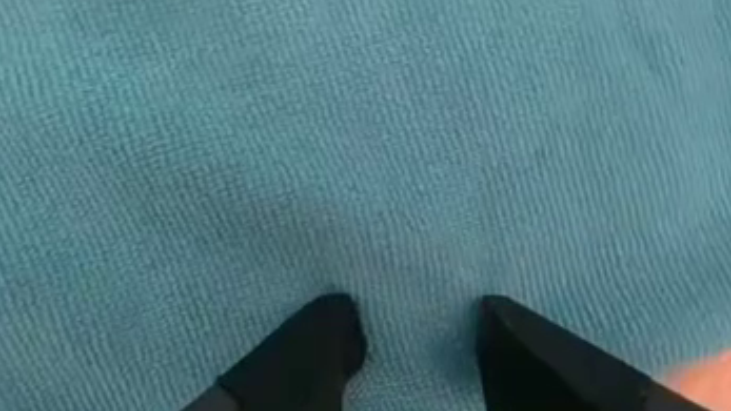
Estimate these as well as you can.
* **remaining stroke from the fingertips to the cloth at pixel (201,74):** 1 cm
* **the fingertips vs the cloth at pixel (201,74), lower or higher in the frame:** Lower
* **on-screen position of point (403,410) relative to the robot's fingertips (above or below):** Below
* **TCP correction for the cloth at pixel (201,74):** Left: 3 cm, up: 4 cm
